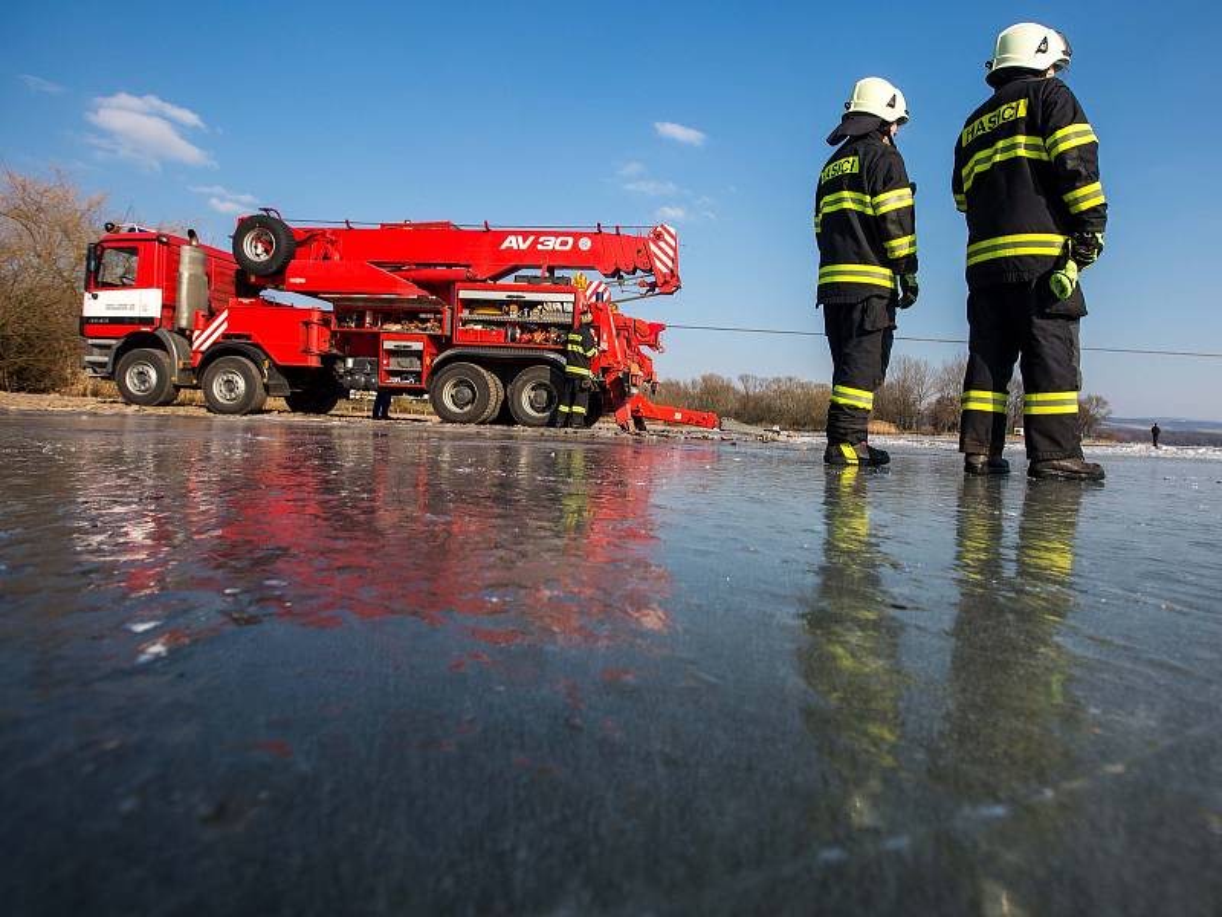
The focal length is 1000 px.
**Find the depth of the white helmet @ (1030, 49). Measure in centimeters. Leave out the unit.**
465.8

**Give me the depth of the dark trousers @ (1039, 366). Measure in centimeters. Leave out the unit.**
469.9

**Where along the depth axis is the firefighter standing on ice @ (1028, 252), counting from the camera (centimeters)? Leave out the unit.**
466.1

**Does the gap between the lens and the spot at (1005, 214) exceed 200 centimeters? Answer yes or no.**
Yes.

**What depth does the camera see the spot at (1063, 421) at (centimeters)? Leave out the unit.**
468.2

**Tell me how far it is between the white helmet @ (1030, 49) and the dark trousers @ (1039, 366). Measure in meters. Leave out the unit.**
1.469

